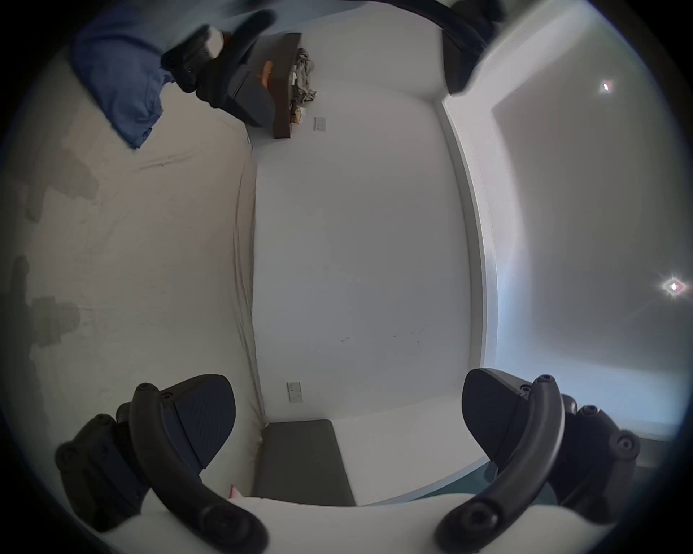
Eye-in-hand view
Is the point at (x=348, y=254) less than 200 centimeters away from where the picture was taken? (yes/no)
Yes.
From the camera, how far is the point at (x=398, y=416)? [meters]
Maybe 1.389 meters.
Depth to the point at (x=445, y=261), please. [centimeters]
The depth is 166.2 centimeters.
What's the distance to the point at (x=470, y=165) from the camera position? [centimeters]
Looks like 165.6 centimeters.
